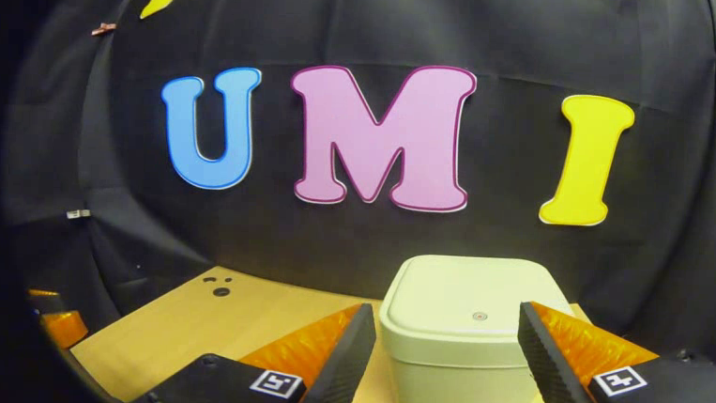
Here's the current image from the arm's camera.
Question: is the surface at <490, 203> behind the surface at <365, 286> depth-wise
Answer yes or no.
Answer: No.

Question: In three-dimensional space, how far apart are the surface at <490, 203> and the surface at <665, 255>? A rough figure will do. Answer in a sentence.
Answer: That's roughly 0.51 m.

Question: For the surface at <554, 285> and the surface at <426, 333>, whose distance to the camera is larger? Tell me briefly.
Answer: Farther: the surface at <554, 285>

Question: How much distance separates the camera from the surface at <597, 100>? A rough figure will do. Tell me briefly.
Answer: Close to 0.39 m.

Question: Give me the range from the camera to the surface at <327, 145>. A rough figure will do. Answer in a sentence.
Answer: It's about 0.57 m away.

